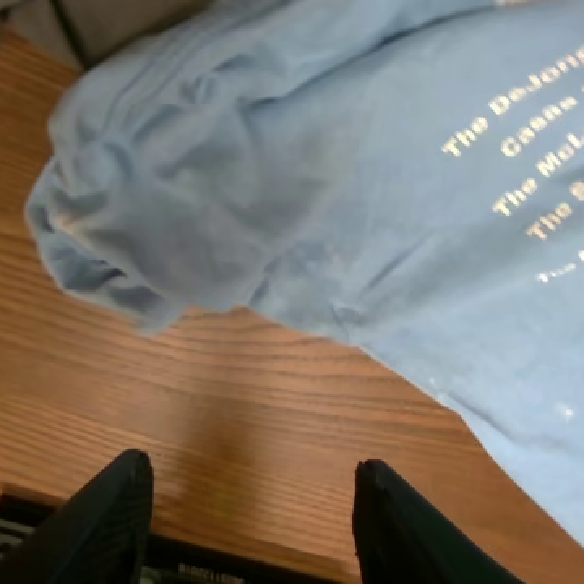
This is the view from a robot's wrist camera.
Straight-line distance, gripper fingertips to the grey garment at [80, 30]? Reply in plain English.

Straight-line range from the fingertips to the grey garment at [80, 30]: 160 millimeters.

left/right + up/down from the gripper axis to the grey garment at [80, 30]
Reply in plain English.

Aligning the claw with the grey garment at [80, 30] in the end effector's frame takes 59 millimeters left and 74 millimeters up.

